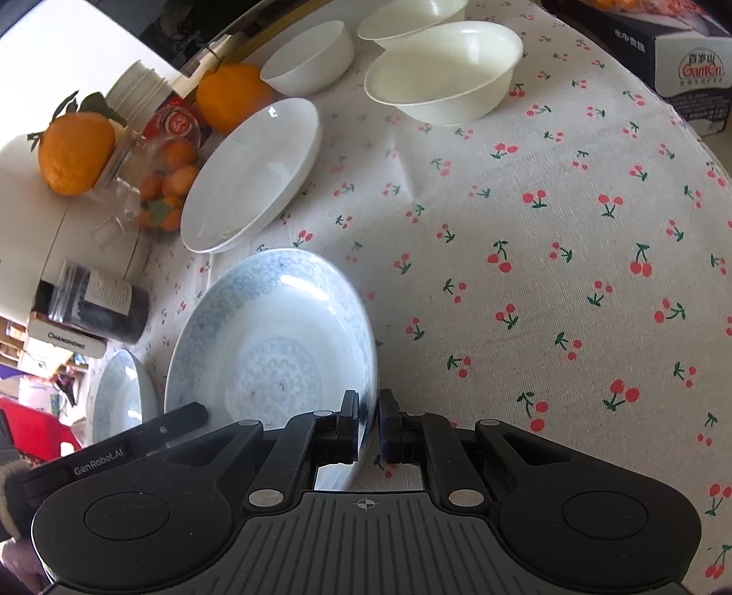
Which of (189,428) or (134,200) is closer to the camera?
(189,428)

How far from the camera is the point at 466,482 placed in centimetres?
6.1

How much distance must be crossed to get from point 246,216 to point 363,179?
0.12 meters

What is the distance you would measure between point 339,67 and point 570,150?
0.802 feet

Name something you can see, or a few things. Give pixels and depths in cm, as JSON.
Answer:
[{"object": "plate", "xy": [270, 348], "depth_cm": 19.1}, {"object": "cherry-print tablecloth", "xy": [549, 252], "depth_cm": 15.0}]

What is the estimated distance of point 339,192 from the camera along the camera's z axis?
0.24 meters

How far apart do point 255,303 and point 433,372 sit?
4.40 inches

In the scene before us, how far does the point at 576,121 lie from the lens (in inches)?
6.25

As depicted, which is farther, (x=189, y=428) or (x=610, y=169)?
(x=189, y=428)

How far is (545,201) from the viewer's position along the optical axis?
0.520 ft

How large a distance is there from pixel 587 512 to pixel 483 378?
10.5cm

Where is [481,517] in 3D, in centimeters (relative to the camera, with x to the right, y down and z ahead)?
(2.0, 3.6, 5.1)

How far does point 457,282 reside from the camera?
0.17m

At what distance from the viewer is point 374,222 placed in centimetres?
21.0

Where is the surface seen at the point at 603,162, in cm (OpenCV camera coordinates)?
(13.3, -8.6, 14.4)

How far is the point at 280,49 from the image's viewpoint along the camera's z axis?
30.5 cm

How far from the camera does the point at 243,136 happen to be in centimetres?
31.0

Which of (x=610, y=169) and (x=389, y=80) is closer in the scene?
(x=610, y=169)
